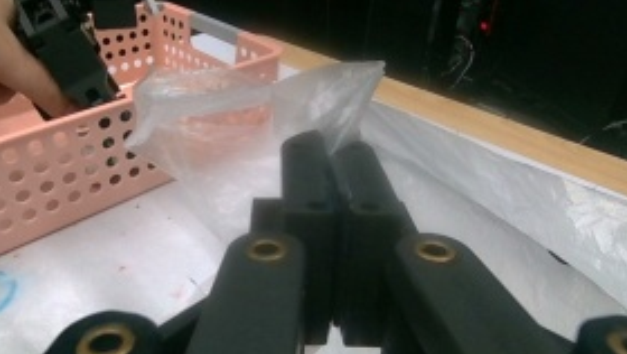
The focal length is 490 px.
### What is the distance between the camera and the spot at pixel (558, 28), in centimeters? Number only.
166.8

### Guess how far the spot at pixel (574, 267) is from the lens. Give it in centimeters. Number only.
30.7

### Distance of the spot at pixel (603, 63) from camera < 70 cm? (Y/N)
N.

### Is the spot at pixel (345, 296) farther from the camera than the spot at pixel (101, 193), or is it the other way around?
spot at pixel (101, 193)

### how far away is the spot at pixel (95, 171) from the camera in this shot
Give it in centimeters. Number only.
32.2

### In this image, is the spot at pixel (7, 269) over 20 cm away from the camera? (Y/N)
Y.

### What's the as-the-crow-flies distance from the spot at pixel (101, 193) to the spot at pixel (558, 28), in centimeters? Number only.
173.1

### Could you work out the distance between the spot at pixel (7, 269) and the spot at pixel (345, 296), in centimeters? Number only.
28.9

